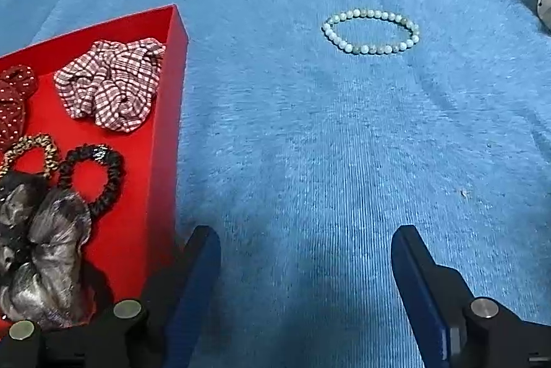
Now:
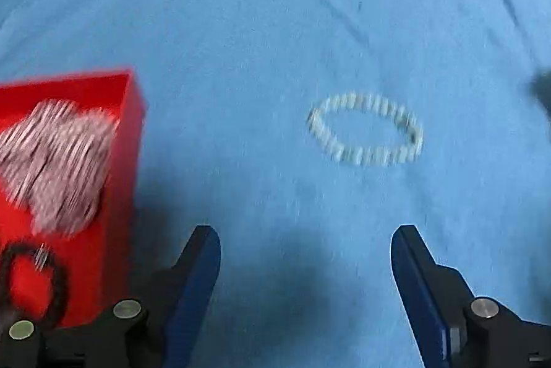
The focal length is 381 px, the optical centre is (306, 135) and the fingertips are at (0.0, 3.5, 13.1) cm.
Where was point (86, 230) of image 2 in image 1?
[141, 125]
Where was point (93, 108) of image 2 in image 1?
[143, 38]
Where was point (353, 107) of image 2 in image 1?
[359, 16]
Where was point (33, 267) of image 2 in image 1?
[93, 162]
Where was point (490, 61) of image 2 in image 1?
out of view
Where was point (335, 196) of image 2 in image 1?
[349, 80]
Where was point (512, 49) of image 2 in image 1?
out of view
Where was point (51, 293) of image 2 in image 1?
[108, 180]
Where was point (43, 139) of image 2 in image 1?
[103, 61]
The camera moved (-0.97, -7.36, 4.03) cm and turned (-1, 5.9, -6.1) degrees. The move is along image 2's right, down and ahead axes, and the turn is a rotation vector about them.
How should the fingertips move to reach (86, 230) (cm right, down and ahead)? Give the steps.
In image 1: (141, 125)
Lens distortion: too large to triangulate
Depth by eye ≈ 18.3 cm
Right of the camera ≈ -12.3 cm
Down from the camera ≈ 5.3 cm
From the fingertips = (right, down, depth) − fingertips = (-12.3, 5.3, 18.3) − (0.0, 3.5, 13.1) = (-12.3, 1.8, 5.2) cm
Between the fingers? no
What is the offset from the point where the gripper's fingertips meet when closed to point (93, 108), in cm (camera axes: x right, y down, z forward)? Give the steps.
In image 1: (143, 38)
Lens distortion: too large to triangulate
Depth by eye ≈ 22.1 cm
Right of the camera ≈ -13.9 cm
Down from the camera ≈ -1.8 cm
From the fingertips = (right, down, depth) − fingertips = (-13.9, -1.8, 22.1) − (0.0, 3.5, 13.1) = (-13.9, -5.3, 9.0) cm
Between the fingers? no
